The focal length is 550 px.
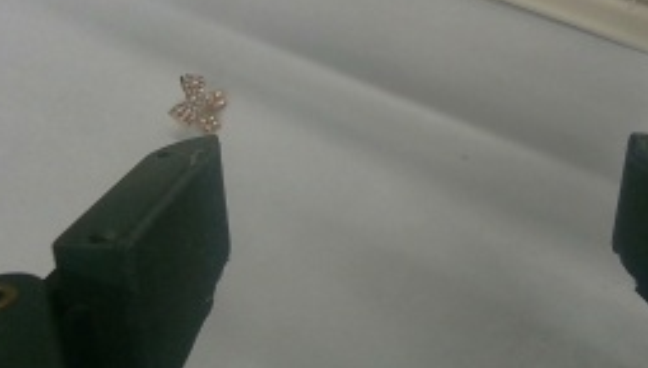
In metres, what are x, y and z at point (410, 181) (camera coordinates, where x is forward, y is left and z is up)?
(0.143, -0.023, 0.001)

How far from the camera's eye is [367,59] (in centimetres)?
16.4

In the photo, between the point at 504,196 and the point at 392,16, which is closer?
the point at 504,196

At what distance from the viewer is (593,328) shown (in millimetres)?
118

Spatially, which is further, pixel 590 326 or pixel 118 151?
pixel 118 151

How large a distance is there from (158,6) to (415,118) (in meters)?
0.098

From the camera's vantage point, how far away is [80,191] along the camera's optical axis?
15.8 cm

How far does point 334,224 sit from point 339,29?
66mm

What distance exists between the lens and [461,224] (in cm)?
13.4

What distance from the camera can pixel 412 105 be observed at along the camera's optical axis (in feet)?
0.505

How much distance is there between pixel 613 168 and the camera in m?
0.135

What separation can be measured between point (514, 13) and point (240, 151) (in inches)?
3.65

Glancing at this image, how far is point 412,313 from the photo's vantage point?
126 millimetres

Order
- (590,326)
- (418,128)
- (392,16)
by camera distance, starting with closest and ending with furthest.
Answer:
(590,326) → (418,128) → (392,16)

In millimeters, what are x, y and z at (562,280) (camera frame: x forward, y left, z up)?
(124, -56, -23)

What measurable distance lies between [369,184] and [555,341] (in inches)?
2.30

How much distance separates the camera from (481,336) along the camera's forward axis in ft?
0.397

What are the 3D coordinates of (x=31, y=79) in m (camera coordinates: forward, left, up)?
(0.182, 0.090, 0.033)

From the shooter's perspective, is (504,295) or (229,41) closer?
(504,295)

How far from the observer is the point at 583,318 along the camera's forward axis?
11.9 cm

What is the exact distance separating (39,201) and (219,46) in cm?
6.7

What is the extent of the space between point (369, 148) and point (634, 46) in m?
0.083

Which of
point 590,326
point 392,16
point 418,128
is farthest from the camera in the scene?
point 392,16
